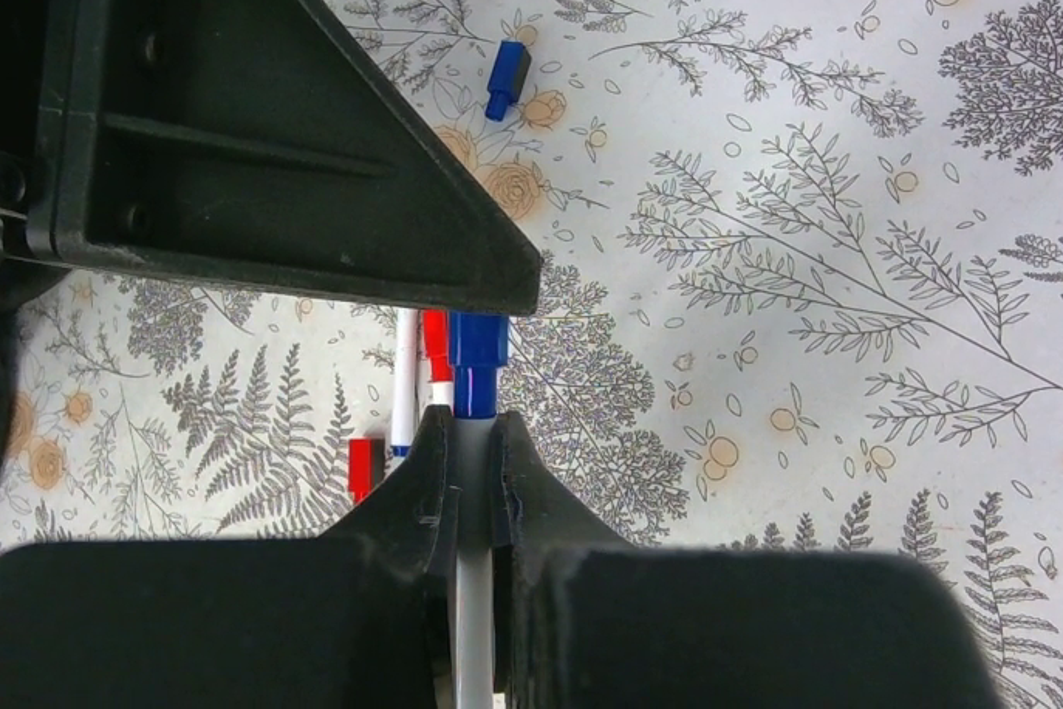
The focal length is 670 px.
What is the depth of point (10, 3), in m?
0.104
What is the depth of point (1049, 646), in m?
0.208
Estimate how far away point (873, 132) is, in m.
0.246
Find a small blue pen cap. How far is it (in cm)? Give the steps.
Location: (506, 82)
Opposite edges: (493, 120), (519, 42)
Size in pixels = √((519 − 493)² + (120 − 42)²) = 82 px
Real size ≈ 3.5 cm
Depth = focal length × real size ÷ size in pixels = 670 × 3.5 ÷ 82 = 28.6 cm
